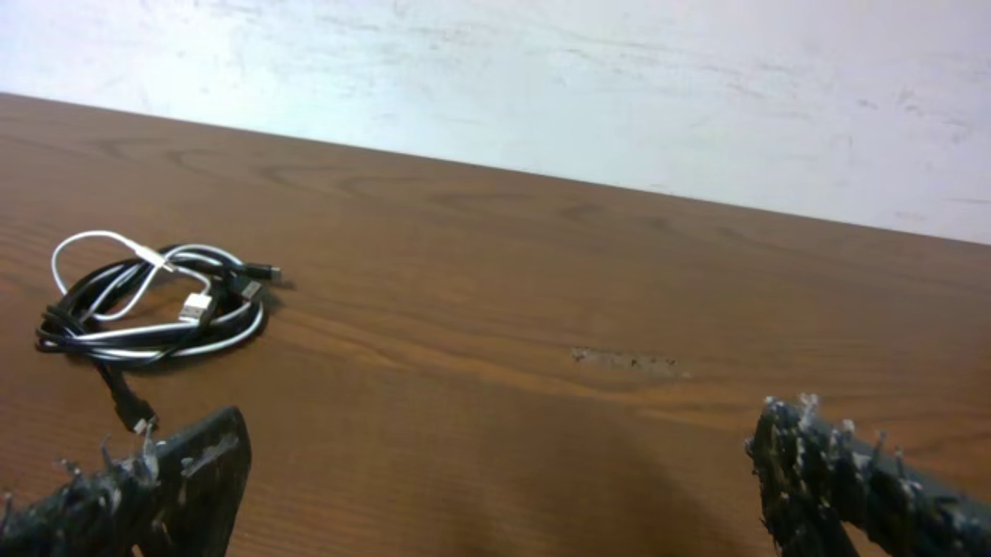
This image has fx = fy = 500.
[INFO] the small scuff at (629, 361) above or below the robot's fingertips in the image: above
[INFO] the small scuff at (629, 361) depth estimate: 0.344m
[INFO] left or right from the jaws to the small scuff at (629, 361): right
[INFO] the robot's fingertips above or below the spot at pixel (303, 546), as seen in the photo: above
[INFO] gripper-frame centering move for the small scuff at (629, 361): 0.093m to the right, 0.124m down
